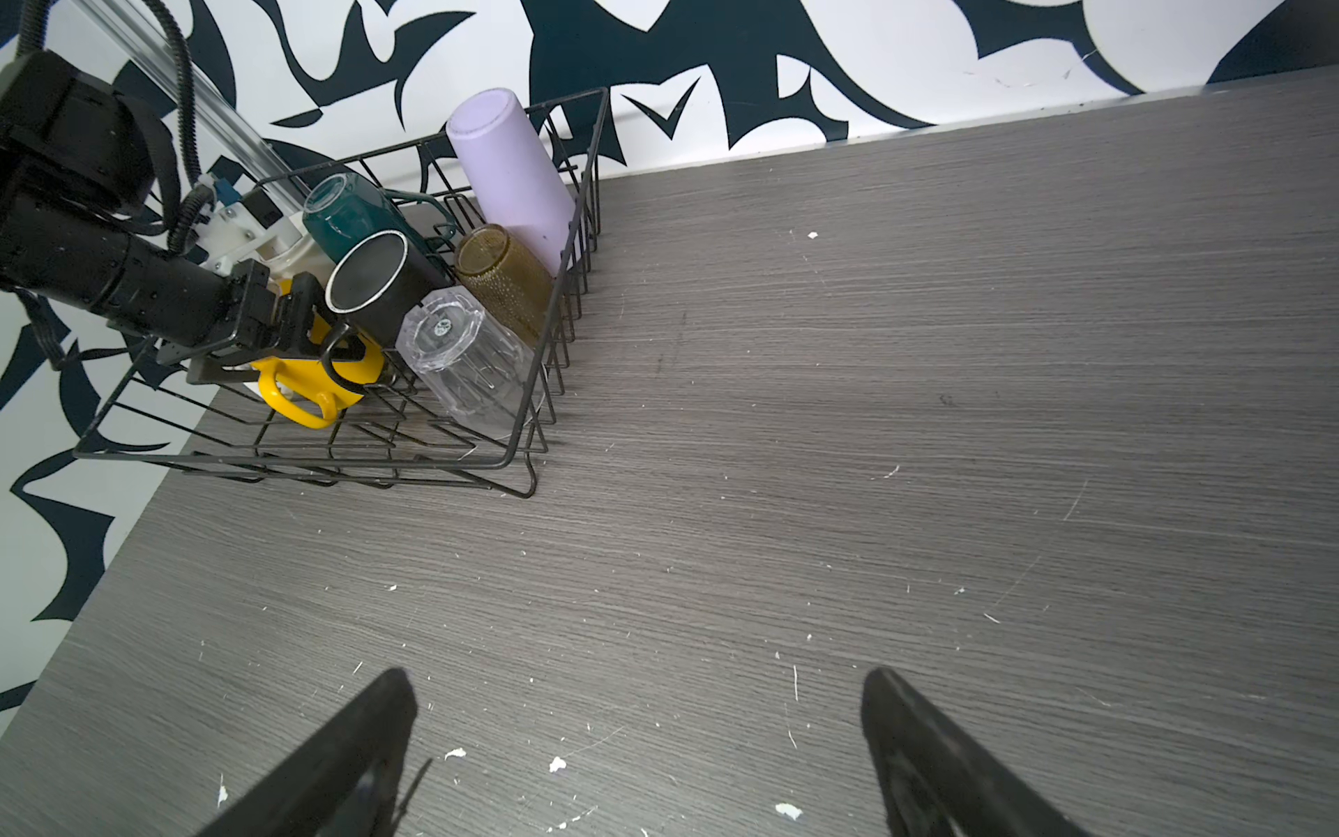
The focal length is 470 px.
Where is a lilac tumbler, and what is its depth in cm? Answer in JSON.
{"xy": [523, 196], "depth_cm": 38.4}
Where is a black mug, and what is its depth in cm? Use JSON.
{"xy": [383, 277], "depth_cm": 35.7}
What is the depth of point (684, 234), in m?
0.462
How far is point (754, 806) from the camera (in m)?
0.250
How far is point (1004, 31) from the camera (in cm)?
38.2
